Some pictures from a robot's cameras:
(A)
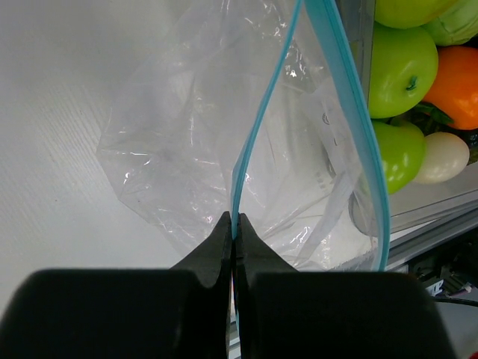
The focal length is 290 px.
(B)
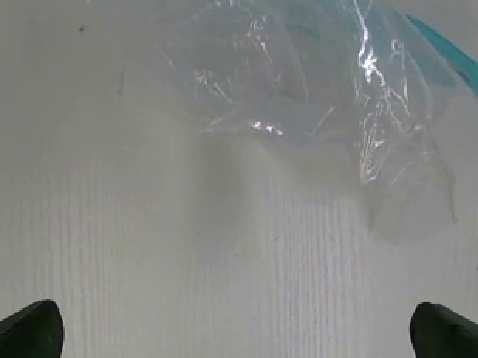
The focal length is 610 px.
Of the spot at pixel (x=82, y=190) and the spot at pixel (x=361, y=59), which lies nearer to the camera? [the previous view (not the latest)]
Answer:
the spot at pixel (x=361, y=59)
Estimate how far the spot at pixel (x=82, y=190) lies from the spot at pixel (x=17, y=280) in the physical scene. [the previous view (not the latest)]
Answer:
roughly 4.2 in
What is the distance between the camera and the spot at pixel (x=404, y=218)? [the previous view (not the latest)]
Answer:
roughly 10.5 in
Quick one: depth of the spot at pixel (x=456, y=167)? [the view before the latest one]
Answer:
roughly 10.9 in
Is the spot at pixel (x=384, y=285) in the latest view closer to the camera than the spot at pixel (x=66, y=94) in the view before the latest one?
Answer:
no
